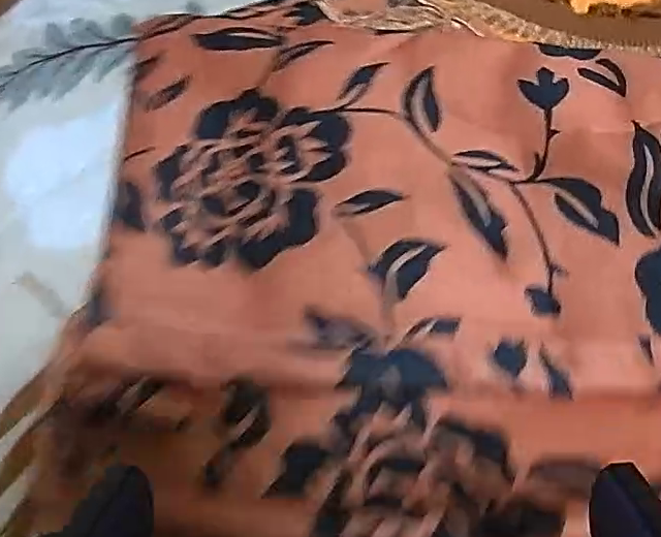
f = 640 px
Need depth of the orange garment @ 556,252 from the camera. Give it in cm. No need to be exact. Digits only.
20

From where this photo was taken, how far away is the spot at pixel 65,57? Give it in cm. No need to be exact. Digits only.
30

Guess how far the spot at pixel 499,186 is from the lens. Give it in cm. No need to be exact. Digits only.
21

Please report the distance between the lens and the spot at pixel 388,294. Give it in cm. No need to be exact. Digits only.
19

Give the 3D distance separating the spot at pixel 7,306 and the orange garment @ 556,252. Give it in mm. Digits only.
196

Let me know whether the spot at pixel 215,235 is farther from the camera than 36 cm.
No.

